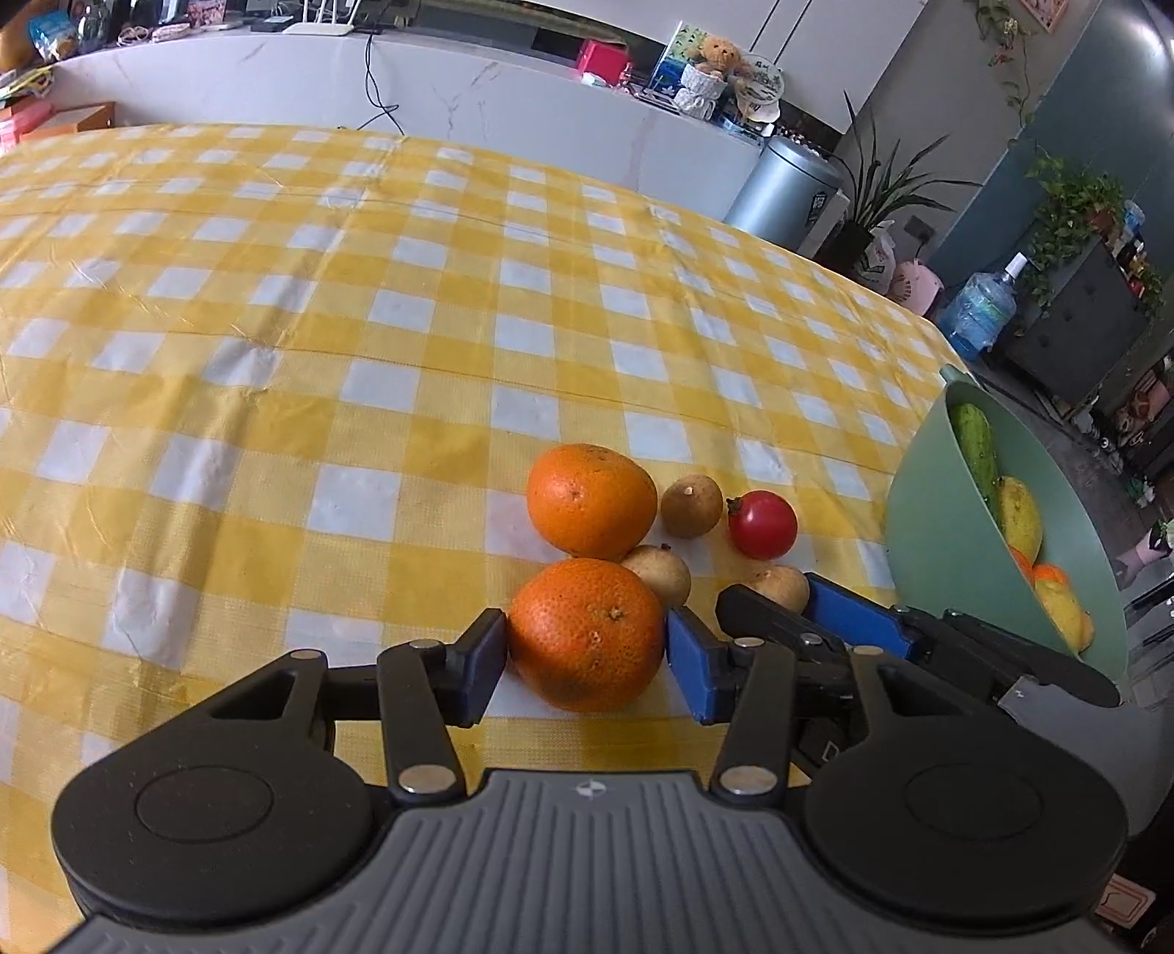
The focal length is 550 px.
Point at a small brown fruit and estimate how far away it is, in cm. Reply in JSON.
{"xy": [690, 505], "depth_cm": 21.3}
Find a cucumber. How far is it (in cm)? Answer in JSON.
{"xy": [972, 428], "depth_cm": 25.5}
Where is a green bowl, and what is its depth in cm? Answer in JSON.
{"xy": [952, 558], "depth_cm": 20.3}
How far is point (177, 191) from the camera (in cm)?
24.6
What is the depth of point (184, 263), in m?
0.214
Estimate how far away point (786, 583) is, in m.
0.197
